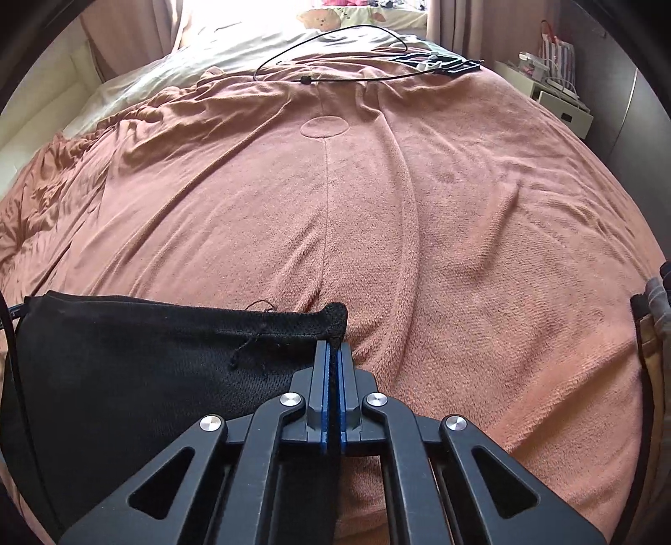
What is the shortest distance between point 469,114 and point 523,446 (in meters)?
0.334

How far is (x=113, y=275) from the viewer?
173 millimetres

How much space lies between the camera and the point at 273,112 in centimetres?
27.3

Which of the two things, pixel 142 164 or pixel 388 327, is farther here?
pixel 142 164

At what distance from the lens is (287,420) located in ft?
0.235

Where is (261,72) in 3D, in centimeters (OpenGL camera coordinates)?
(-12.9, 38.7, -34.8)

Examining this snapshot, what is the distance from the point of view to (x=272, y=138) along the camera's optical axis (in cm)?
25.3

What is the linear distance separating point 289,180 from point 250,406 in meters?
0.172

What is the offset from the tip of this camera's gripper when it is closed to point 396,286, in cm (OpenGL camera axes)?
(3.3, 3.7, -1.3)

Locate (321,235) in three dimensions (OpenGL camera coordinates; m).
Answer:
(-0.007, 0.033, -0.168)

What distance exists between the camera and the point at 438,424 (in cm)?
7.2

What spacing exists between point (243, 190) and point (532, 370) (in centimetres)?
24.3

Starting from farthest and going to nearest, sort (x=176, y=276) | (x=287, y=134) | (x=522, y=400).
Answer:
(x=287, y=134), (x=176, y=276), (x=522, y=400)

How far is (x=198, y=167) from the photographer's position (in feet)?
0.791

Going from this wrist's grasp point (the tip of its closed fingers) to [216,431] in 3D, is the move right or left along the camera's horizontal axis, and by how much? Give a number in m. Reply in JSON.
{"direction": "left", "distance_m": 0.034}

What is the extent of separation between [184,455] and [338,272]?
12.1 cm

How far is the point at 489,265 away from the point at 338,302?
0.097m

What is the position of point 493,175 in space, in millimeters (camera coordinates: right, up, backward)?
(144, 100, -191)

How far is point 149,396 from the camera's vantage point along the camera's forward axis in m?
0.108

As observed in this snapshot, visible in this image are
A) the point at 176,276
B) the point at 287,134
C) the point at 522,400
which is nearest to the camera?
the point at 522,400

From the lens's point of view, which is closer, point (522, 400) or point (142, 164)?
point (522, 400)

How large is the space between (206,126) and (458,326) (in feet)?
1.194

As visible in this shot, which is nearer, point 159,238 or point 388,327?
point 388,327

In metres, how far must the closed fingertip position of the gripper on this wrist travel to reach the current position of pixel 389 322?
0.033

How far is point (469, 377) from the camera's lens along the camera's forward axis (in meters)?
0.112

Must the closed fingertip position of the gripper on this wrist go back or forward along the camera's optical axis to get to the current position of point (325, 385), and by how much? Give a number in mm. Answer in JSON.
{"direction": "back", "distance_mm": 41}

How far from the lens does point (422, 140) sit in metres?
0.227
